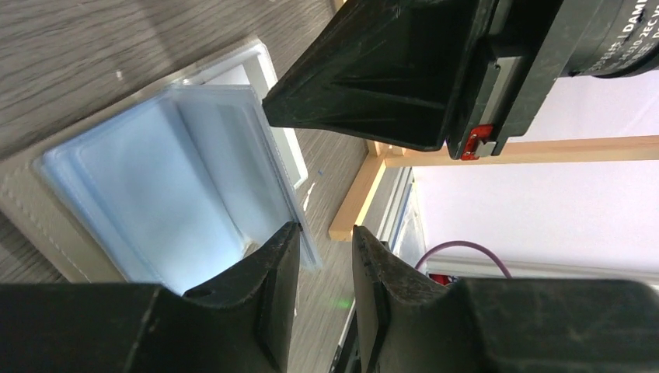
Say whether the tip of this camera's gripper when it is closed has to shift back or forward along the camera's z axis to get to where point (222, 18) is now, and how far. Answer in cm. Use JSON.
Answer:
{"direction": "forward", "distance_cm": 3.7}

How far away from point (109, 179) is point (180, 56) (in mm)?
70

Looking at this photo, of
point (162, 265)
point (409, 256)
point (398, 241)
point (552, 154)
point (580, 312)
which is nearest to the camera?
point (580, 312)

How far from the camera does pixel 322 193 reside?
0.30 metres

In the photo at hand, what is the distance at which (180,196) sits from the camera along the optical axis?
6.17 inches

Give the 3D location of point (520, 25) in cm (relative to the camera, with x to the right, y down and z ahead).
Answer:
(5.8, -5.0, 10.1)

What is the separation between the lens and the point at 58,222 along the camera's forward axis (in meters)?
0.12

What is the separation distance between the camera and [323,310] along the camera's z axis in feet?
0.99

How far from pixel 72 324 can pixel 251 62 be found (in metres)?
0.20

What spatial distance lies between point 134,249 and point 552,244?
68.6 cm

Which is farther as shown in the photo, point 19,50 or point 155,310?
point 19,50

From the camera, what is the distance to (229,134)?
0.460ft

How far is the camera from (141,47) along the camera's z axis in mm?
144

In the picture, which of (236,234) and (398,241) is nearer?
(236,234)

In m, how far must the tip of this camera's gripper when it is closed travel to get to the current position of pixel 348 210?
0.17

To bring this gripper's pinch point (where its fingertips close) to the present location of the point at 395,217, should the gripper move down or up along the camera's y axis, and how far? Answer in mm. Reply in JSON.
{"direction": "down", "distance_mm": 26}

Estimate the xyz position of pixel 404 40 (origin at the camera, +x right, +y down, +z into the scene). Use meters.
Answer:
(0.026, -0.052, 0.116)

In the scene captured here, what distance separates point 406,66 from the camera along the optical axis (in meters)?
0.13

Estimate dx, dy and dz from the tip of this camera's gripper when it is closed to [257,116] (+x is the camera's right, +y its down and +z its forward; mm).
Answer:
(-24, -45, -26)

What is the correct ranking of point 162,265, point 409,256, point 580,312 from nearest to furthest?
1. point 580,312
2. point 162,265
3. point 409,256

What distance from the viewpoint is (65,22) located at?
118mm

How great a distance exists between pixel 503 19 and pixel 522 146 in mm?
281

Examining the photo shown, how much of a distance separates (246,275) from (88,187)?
0.268 ft

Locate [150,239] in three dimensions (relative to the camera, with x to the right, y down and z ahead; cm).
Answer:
(-7.8, 2.2, 14.5)

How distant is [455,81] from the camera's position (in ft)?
0.38

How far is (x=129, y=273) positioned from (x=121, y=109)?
67 mm

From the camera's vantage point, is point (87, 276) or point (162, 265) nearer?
point (87, 276)
